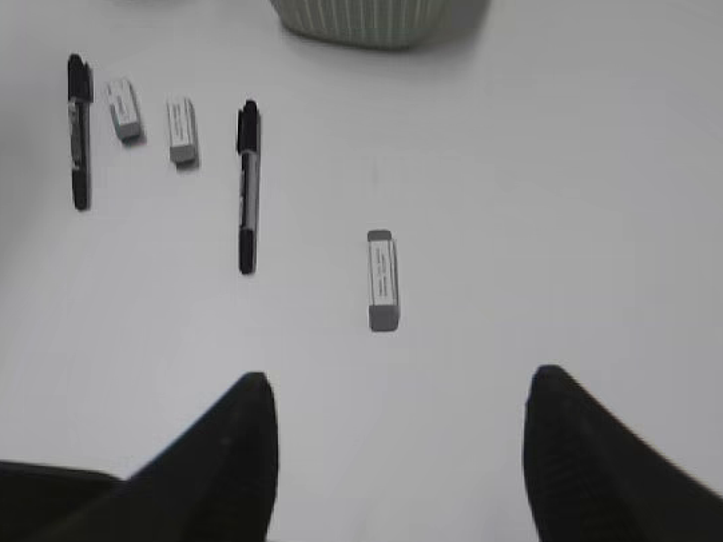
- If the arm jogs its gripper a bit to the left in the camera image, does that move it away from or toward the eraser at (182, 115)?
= toward
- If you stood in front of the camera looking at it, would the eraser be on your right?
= yes
